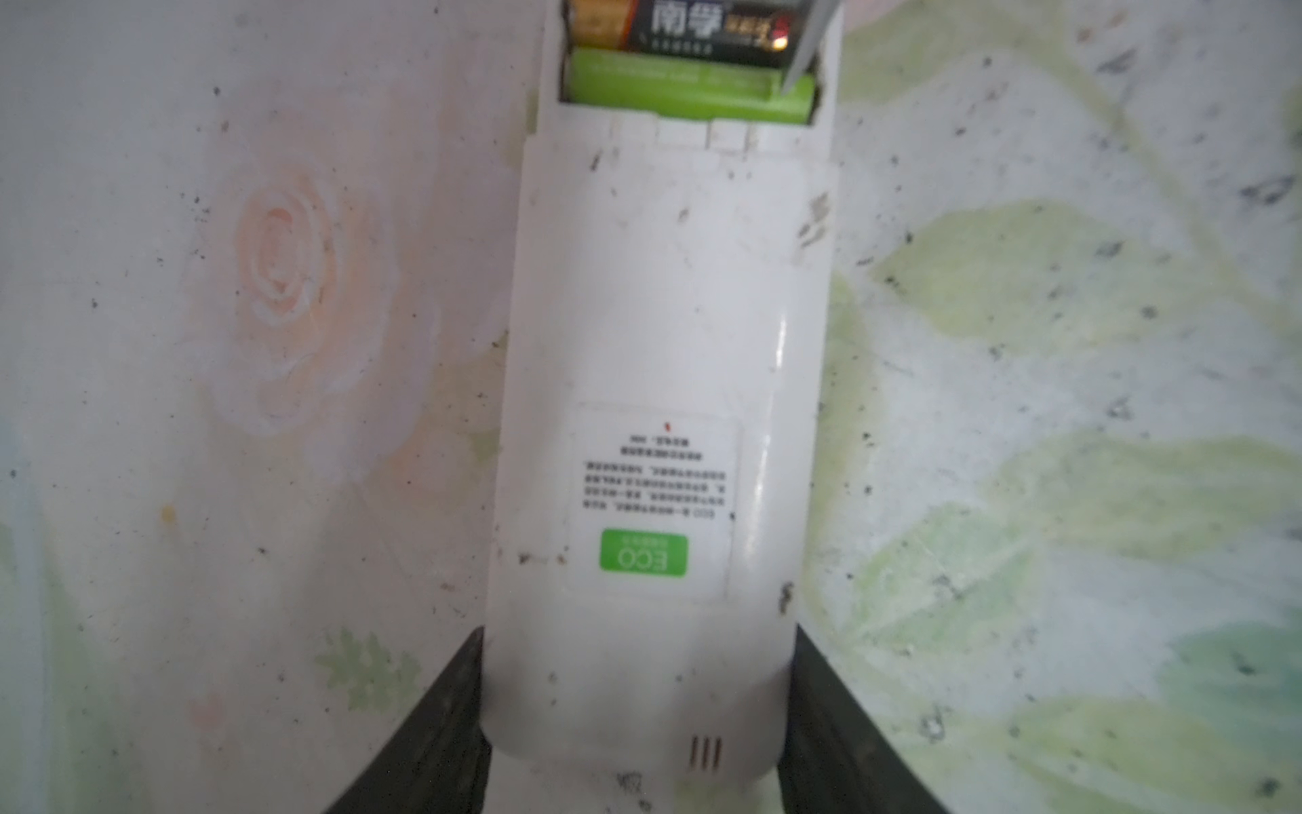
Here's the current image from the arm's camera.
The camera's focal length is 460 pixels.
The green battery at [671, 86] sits 8 cm from the camera.
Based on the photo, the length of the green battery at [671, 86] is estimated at 4 cm.
